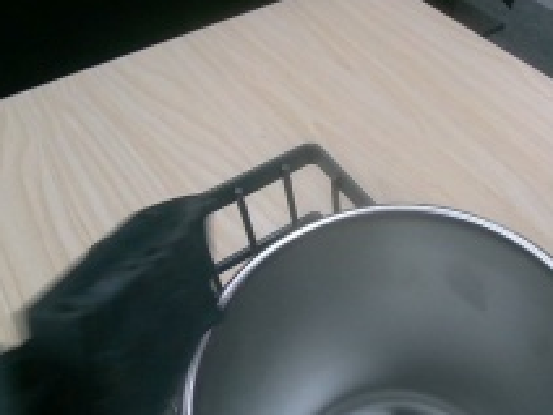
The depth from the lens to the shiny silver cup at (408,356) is 16.5 centimeters.
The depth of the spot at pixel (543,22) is 153.9 centimeters.
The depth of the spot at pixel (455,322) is 15.1 centimeters.
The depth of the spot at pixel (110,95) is 44.0 centimeters.
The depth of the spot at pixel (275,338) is 14.7 centimeters.
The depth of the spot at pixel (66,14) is 81.8 centimeters.
